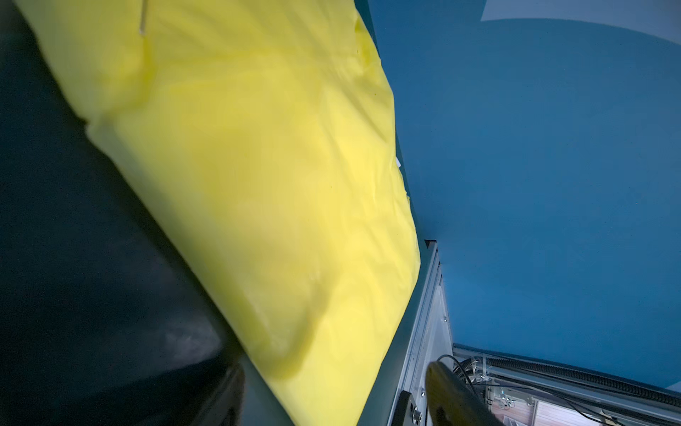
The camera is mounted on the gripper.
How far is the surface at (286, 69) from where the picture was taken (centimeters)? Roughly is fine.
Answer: 11 centimeters.
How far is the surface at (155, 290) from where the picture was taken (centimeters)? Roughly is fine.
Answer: 8 centimeters.
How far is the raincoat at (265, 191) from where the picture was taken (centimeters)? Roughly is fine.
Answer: 10 centimeters.
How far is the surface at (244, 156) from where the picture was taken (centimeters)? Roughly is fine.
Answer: 9 centimeters.
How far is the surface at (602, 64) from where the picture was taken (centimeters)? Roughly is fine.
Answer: 18 centimeters.
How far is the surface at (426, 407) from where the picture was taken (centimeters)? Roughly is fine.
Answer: 31 centimeters.
